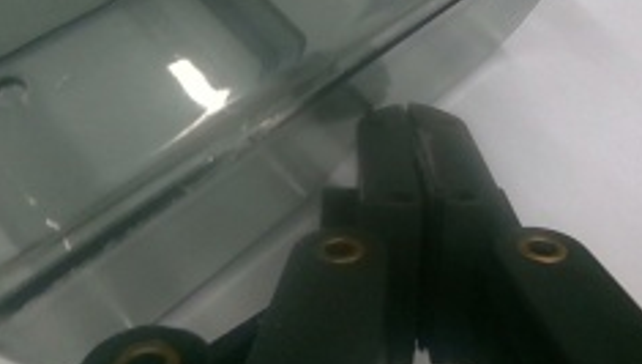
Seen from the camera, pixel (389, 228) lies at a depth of 3 inches.
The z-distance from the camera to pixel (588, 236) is 5 inches.
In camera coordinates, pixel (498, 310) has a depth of 3 inches.
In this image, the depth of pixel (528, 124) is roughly 5 inches.
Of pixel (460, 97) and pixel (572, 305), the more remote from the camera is pixel (460, 97).
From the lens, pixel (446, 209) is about 3 inches away.
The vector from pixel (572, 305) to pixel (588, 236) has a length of 3 inches.
